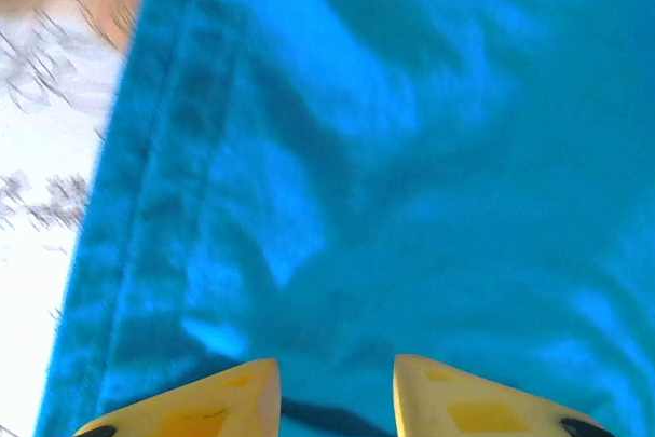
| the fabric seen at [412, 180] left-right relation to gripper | right |
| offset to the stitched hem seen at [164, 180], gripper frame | 5.9 cm left / 2.2 cm up / 6.7 cm forward |
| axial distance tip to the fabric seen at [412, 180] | 11.3 cm |
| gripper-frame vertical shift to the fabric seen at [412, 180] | 0.6 cm up |
